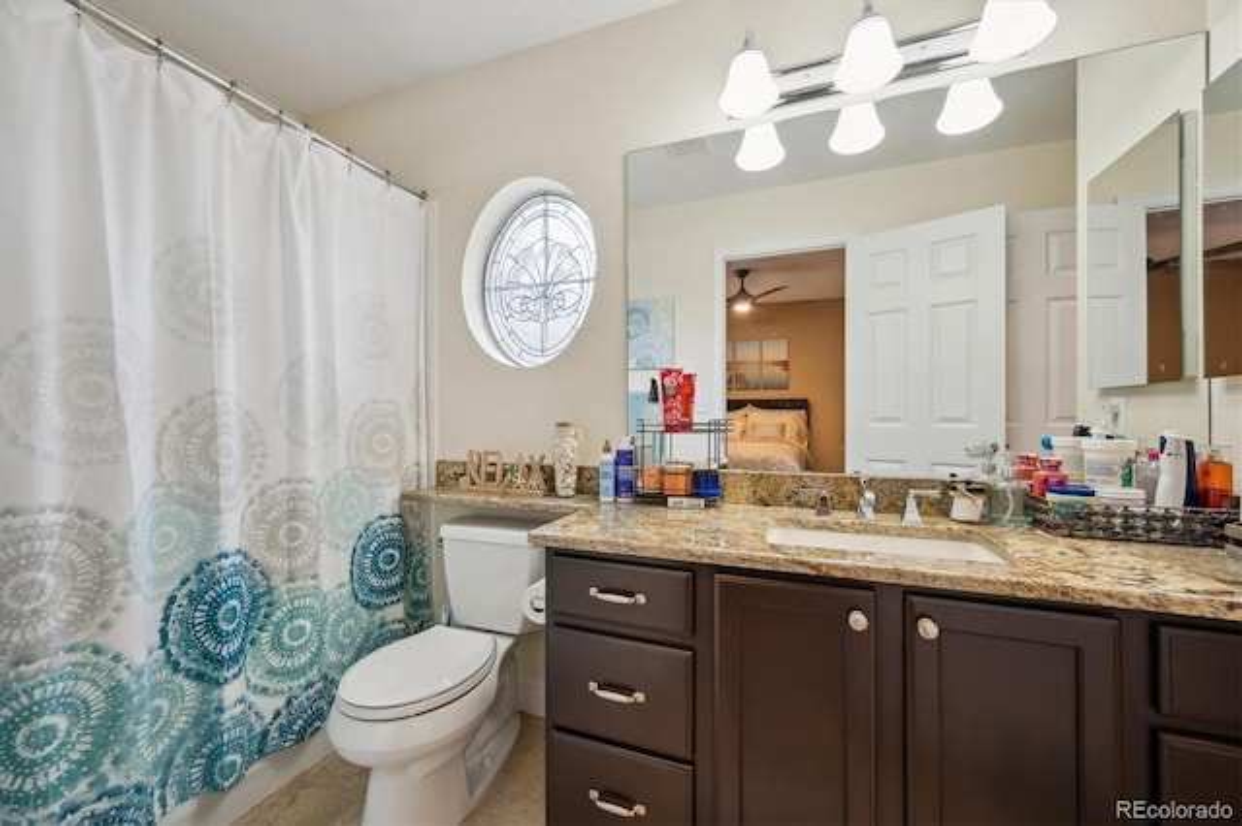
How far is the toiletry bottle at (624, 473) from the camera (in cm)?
167.3
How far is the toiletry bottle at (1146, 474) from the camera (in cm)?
118.3
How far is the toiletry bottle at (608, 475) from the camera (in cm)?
167.1
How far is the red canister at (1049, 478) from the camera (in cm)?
126.7
